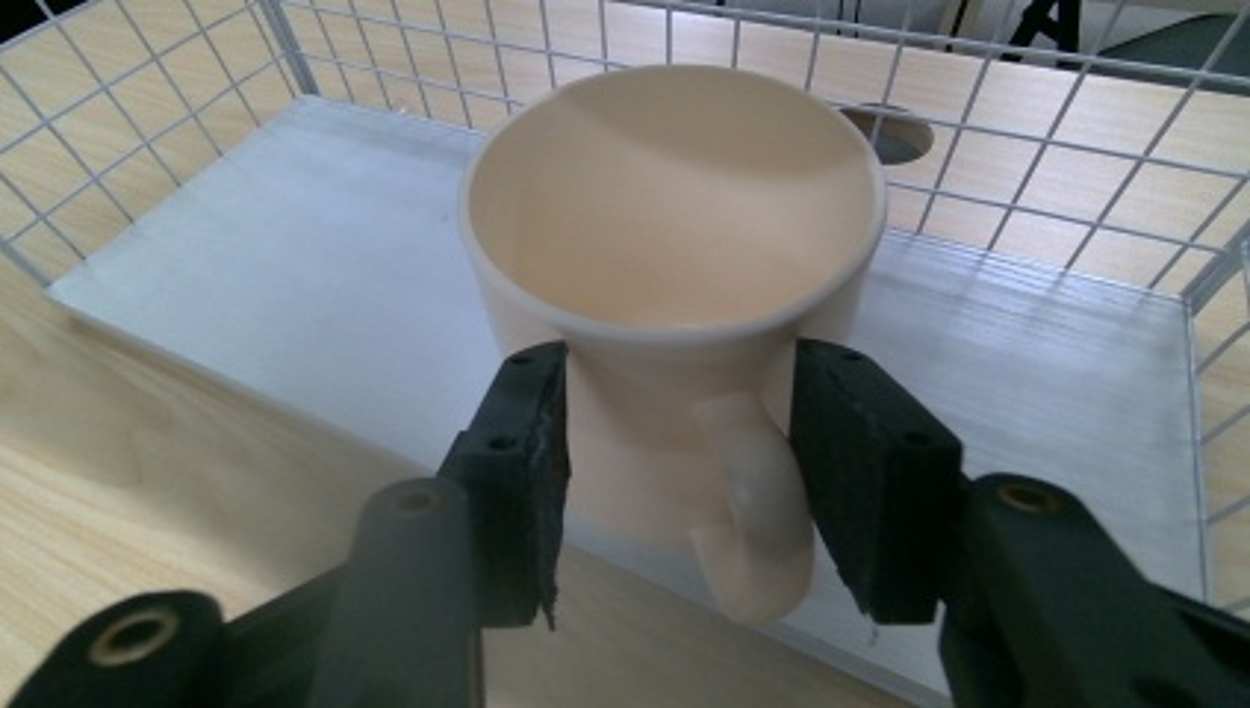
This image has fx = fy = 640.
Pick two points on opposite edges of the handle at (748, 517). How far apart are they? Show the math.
Real size ~ 3.6 cm
Edge pixels: (719, 400), (773, 618)
Size in pixels = sqrt((773 - 719)**2 + (618 - 400)**2) = 225 px
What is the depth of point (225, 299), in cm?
24.3
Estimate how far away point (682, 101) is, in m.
0.182
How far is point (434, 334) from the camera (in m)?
0.224
